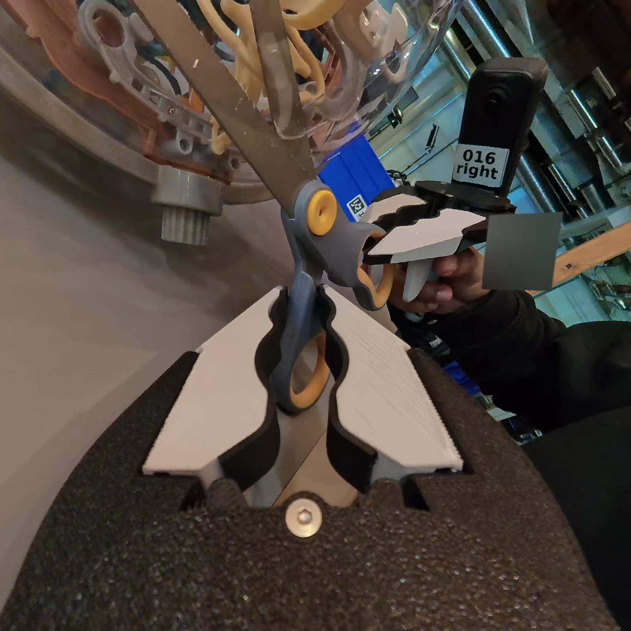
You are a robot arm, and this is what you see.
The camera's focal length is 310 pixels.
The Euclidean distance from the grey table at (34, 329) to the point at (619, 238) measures 3.302 metres.
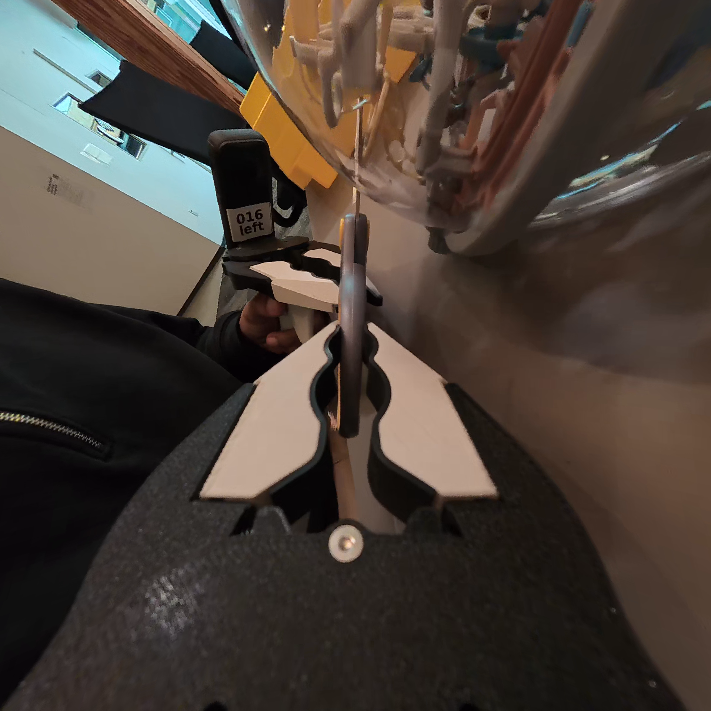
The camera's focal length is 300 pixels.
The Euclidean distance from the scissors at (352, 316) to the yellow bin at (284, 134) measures 0.289 metres.
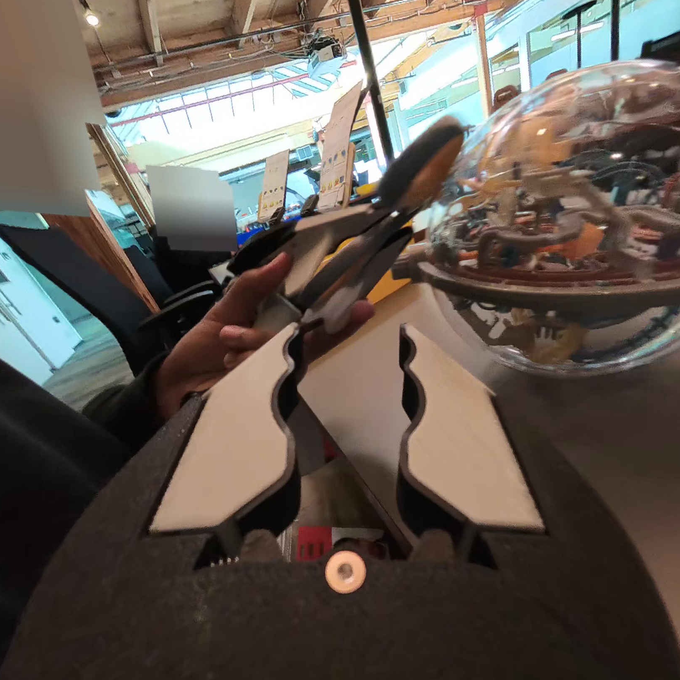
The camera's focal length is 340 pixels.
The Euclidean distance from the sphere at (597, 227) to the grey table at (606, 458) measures 0.134 metres.
